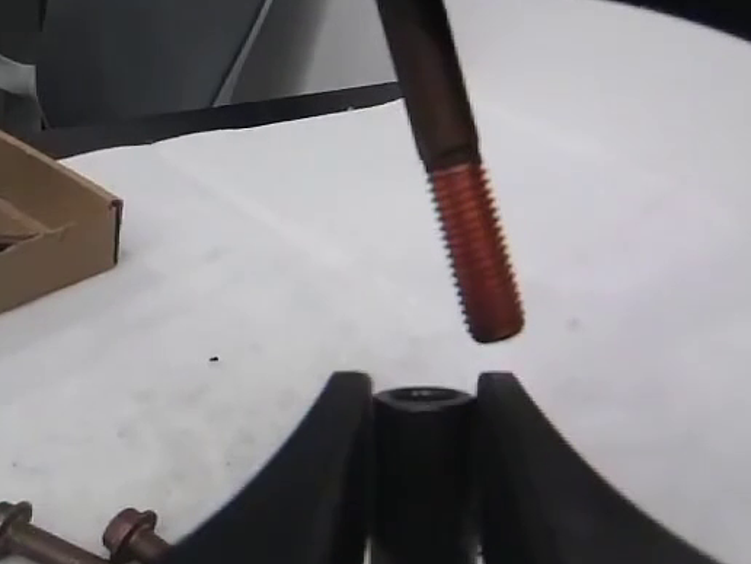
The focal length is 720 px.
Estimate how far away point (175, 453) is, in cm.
29.8
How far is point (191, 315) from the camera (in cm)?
38.0
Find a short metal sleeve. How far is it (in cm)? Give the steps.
Location: (422, 491)
Edge pixels: (374, 500), (472, 500)
Size in pixels = 472 - 374 = 98 px
Actual size ≈ 1.4 cm
Depth = focal length × actual size / size in pixels = 720 × 1.4 / 98 = 10.3 cm
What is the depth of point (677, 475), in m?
0.343
